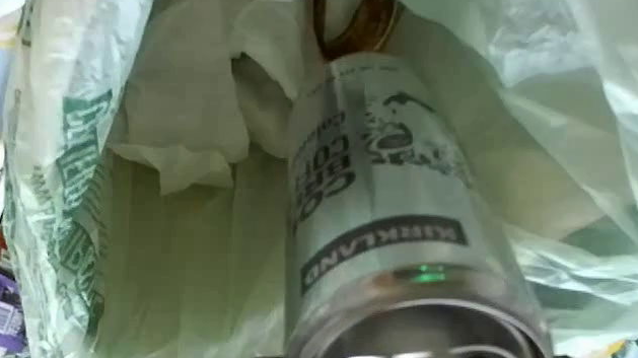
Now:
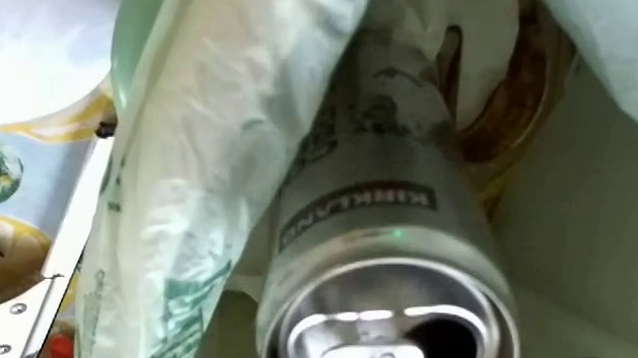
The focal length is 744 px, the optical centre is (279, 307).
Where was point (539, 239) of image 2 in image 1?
hidden
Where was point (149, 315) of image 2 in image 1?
[53, 127]
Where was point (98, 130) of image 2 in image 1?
hidden
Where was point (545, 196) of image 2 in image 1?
hidden
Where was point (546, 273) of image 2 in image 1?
hidden
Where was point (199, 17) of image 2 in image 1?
out of view
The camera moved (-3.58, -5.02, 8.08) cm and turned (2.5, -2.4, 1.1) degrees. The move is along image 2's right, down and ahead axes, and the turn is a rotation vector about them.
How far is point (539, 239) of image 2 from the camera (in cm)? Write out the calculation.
In image 1: hidden, so can't triangulate
Depth ≈ 30.1 cm
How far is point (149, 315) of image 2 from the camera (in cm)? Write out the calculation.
In image 1: (53, 127)
Lens distortion: small
Corrected for the turn = (53, 127) rotated by (-2.5, 2.4, -1.1) degrees = (86, 167)
Shift in y = 167 - 315 = -148 px
Pixels from centre = 167 - 307 = -140 px
Depth = (focal length · move down - pixels from centre · move ahead) / shift = (744 · (-5.02) - (-140) · 8.08) / (-148) = (-3734.88 - (-1131.2)) / (-148) = -2603.68 / (-148) = 17.6 cm
